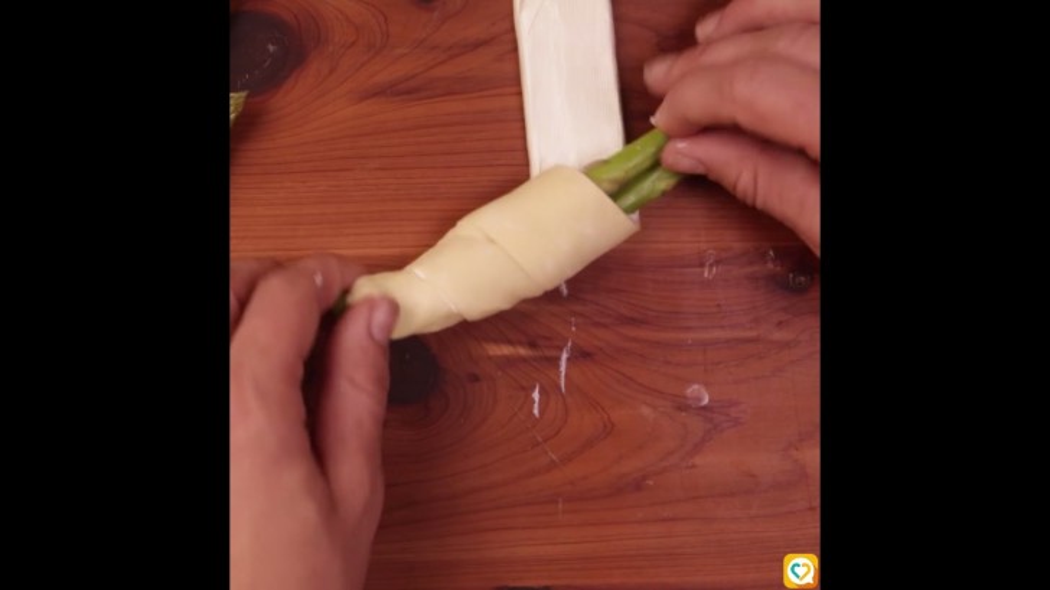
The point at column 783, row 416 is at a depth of 0.379 m.
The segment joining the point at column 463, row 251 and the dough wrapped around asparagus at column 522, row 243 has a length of 0.018 m.
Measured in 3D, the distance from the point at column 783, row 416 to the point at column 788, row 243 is 0.057 m.
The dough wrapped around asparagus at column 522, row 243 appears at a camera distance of 0.354 m.
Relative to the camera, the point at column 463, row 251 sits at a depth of 0.352 m.
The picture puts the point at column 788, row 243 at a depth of 0.383 m.
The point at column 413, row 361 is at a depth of 0.374 m.
